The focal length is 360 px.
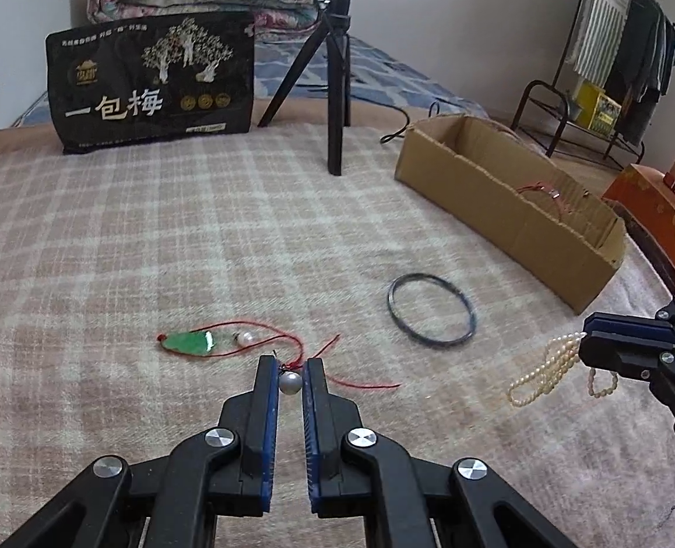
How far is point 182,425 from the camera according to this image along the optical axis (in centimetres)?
16.1

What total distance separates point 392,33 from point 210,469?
1855 mm

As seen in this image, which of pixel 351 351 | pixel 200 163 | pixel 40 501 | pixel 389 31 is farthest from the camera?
pixel 389 31

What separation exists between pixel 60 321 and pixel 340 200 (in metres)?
0.254

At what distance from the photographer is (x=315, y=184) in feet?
1.119

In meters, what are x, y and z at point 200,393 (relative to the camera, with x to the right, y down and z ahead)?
(-0.073, 0.065, 0.176)

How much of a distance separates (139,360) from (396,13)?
1801mm

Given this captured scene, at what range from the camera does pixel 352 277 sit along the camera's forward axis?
0.858ft

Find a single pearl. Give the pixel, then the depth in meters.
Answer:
[289,382], 0.114 meters

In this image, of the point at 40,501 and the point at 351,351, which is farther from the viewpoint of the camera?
the point at 351,351

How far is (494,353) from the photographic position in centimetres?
23.9

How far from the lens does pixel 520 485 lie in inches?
6.79

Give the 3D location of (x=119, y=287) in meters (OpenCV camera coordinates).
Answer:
(-0.144, 0.009, 0.207)

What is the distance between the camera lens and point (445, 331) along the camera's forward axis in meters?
0.244

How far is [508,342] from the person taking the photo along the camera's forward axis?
0.250m

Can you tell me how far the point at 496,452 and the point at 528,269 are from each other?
0.633 ft

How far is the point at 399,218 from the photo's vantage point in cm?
32.9
